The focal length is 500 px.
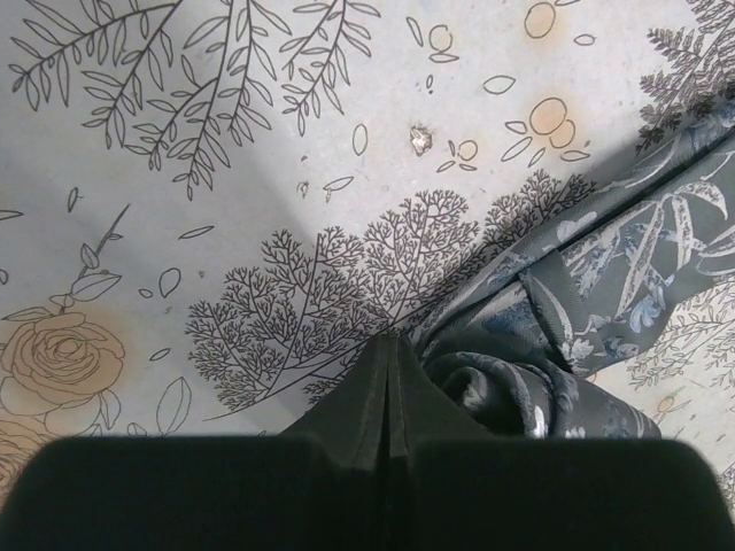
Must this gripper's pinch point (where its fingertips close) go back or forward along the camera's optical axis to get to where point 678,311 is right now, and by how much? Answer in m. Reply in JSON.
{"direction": "forward", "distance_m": 0.031}

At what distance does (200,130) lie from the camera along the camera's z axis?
0.373 ft

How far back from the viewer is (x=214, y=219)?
123 millimetres

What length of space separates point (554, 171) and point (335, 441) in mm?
105

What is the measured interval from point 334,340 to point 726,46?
142mm

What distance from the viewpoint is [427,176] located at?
0.431ft

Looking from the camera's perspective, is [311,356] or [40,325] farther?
[311,356]

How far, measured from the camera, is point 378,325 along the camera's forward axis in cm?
14.9

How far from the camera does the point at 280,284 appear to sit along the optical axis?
13.5 centimetres

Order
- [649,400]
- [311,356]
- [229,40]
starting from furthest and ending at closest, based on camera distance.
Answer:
[649,400], [311,356], [229,40]

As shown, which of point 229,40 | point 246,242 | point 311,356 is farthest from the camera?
point 311,356

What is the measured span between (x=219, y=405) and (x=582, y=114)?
0.439 ft

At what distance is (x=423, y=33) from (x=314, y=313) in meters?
0.08

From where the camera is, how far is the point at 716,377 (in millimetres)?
205

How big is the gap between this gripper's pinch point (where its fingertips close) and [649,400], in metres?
0.13

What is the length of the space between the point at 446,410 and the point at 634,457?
5.7 cm

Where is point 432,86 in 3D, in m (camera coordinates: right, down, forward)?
(0.016, -0.047, 0.121)

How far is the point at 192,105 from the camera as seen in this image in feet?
0.36

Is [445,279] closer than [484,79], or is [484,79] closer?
[484,79]

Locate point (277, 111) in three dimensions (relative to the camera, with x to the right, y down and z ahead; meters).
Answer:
(-0.021, -0.038, 0.116)

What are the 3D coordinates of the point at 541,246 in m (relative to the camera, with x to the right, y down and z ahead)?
(0.050, -0.008, 0.139)

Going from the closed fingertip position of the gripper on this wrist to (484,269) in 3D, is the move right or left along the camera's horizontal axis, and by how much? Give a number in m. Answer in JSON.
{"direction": "right", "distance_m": 0.027}

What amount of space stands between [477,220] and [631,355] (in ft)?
0.25

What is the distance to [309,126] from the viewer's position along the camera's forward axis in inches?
4.67

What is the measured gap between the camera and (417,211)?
13.6 cm

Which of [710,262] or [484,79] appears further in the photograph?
[710,262]

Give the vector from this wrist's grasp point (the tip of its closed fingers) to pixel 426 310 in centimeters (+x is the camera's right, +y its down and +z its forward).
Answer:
(1.1, -1.0, 0.2)
